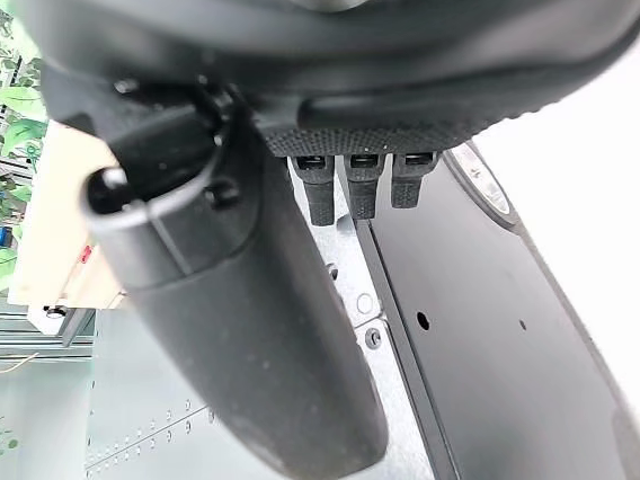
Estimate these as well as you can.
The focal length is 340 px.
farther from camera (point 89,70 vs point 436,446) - Point 436,446
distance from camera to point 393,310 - 217 millimetres
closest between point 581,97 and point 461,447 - Point 461,447
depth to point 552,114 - 542 millimetres
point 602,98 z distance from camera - 494 millimetres
